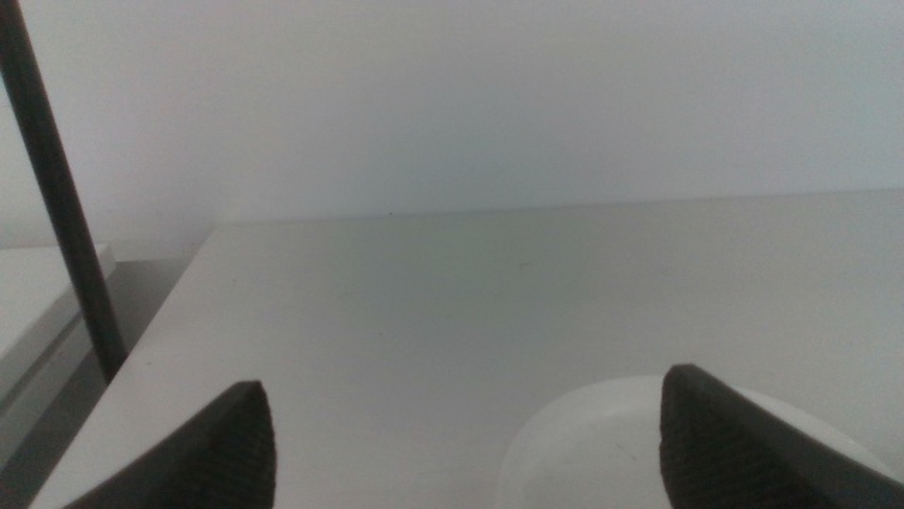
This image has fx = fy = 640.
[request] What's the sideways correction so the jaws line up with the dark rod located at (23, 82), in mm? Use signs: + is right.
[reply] -241
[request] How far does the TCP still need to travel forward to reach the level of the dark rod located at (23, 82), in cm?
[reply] 27.0
